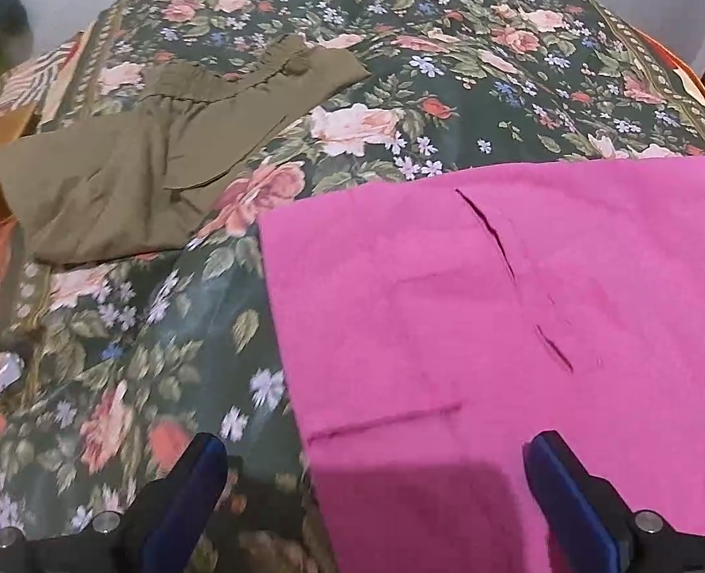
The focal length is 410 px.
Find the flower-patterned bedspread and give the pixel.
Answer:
(123, 378)

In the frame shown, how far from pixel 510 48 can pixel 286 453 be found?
1.488 ft

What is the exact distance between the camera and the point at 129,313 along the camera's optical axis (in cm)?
26.0

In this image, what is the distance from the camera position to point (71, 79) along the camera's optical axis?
38.6 cm

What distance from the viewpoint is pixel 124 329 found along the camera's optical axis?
255 millimetres

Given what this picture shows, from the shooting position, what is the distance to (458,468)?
10.3 cm

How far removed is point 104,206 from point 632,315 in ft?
1.156

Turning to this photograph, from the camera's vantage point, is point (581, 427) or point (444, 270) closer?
point (581, 427)

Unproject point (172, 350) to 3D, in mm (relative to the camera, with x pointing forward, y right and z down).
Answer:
(160, -77, 26)

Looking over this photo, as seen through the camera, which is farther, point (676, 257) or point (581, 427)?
point (676, 257)

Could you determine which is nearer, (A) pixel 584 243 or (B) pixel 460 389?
(B) pixel 460 389

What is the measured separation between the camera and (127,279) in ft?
0.861

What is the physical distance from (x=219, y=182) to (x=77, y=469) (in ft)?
0.725

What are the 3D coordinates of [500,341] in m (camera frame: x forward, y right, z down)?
(0.138, 0.053, 0.019)

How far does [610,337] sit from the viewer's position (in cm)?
14.3

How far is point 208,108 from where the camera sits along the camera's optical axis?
33.9 centimetres

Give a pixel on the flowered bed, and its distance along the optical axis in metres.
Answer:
[440,61], 0.271 metres

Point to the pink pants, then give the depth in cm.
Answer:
(508,325), 14.5 cm

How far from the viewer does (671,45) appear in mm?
1220

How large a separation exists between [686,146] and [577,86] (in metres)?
0.131
